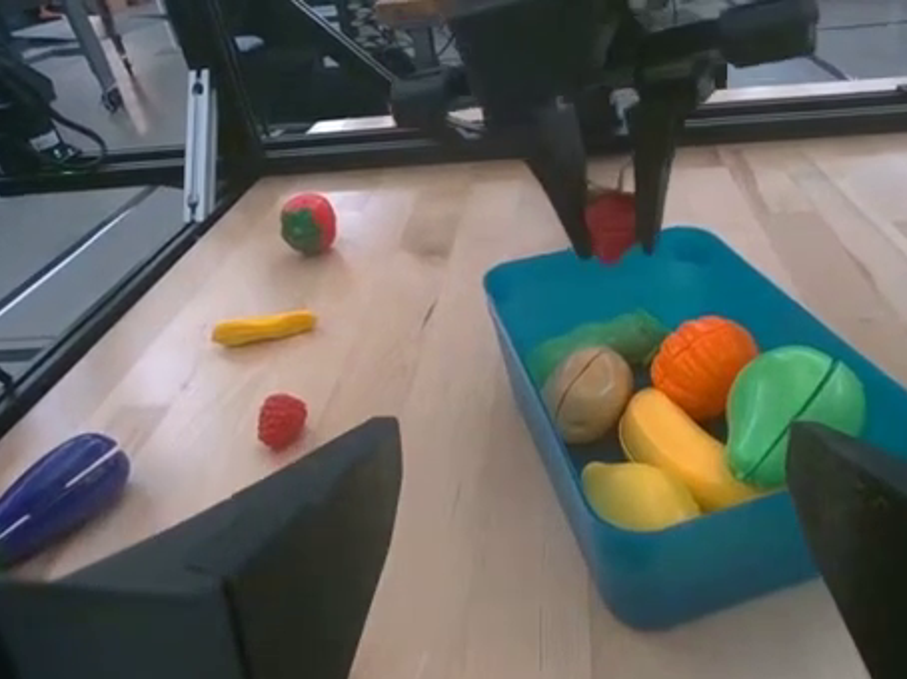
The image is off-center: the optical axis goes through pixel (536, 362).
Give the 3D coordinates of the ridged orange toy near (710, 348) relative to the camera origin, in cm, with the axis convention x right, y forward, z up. [8.3, 30.6, 0.4]
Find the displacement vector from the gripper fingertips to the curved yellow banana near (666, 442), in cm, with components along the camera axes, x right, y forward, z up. [4.7, 17.1, -1.8]
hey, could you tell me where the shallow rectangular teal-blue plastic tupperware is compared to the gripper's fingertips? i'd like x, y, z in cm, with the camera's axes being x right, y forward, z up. [3.8, 10.9, -5.4]
